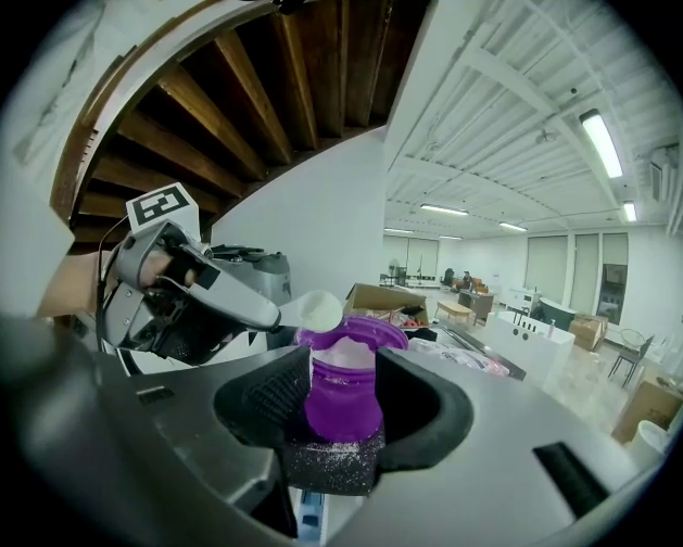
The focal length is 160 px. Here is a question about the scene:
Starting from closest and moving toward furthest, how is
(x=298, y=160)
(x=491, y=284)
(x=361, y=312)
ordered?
(x=361, y=312) < (x=298, y=160) < (x=491, y=284)

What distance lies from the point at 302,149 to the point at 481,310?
173.21 inches

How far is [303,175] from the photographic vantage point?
1367mm

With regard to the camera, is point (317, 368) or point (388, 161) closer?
point (317, 368)

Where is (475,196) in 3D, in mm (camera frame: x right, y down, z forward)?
(2751, -1556, 2626)

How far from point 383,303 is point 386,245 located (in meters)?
3.523

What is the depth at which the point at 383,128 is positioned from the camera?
4.355 ft

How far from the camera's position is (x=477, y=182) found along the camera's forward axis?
2.040 metres

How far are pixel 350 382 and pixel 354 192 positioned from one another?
62.08 inches

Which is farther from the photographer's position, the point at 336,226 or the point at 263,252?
the point at 336,226

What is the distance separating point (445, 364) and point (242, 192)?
1801 mm

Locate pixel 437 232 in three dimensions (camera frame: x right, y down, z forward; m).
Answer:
(2.662, -1.122, 4.116)

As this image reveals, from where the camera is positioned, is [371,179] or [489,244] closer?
[371,179]

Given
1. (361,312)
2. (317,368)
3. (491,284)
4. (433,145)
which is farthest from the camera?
(491,284)

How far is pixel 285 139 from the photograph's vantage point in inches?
41.82

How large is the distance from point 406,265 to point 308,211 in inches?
151.27

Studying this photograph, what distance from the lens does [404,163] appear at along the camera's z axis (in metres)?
1.966

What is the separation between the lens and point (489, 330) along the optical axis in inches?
86.87

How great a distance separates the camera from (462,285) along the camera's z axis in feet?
14.017

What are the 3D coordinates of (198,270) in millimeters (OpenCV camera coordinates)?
(-115, -1, 107)

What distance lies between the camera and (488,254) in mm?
3719

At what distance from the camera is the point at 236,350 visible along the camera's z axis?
0.383 m

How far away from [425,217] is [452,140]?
106.86 inches
